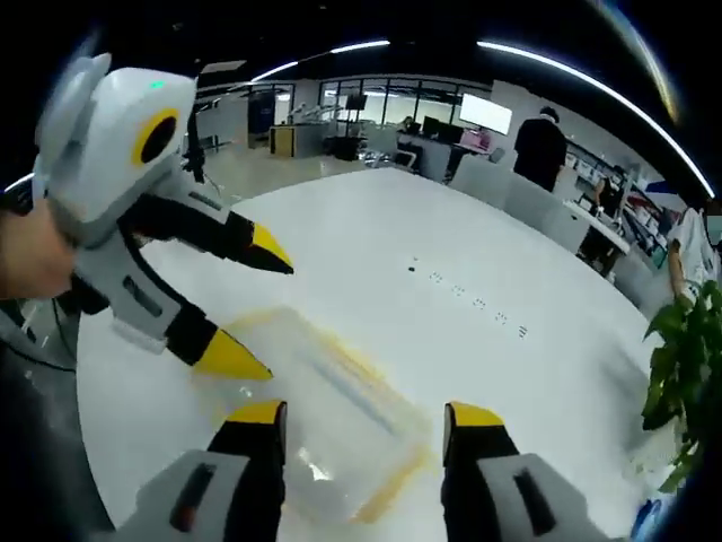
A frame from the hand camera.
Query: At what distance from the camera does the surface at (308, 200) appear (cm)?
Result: approx. 58.7 cm
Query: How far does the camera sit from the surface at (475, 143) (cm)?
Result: approx. 220.6 cm
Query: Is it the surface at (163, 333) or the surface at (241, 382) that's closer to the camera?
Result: the surface at (163, 333)
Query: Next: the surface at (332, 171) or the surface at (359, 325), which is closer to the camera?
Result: the surface at (359, 325)
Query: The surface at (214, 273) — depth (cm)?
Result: approx. 33.9 cm
